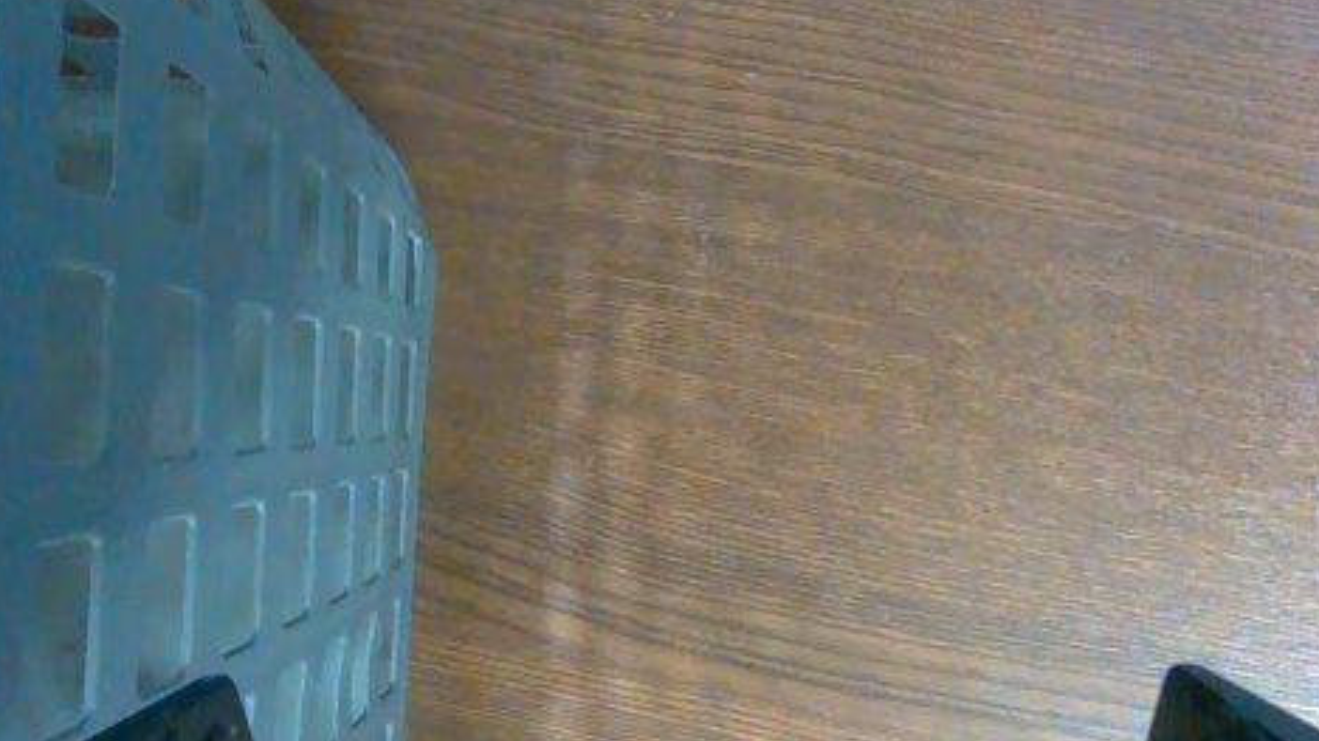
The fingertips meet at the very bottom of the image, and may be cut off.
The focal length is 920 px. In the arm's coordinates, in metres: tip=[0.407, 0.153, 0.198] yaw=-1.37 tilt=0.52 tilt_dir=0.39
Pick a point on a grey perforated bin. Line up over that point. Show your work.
Grey perforated bin: at (119, 257)
Spot straight below the gripper: (772, 534)
Error right in the image: about -0.087 m
Error up in the image: about 0.055 m
Image right, in the arm's axes = (cos(yaw), sin(yaw)) = (cos(-1.37), sin(-1.37)) = (0.199, -0.980)
Image up, in the arm's axes = (-sin(yaw), cos(yaw)) = (0.980, 0.199)
Move = error right * image right + error up * image up = -0.087 * (0.199, -0.980) + 0.055 * (0.980, 0.199) = (0.037, 0.096) m
Target = tip + move = (0.407, 0.153) + (0.037, 0.096) = (0.444, 0.249) m
Distance to move = sqrt(0.037^2 + 0.096^2) = 0.103 m
Lined up already (within 0.02 m)? 0.103 >= 0.02, so no
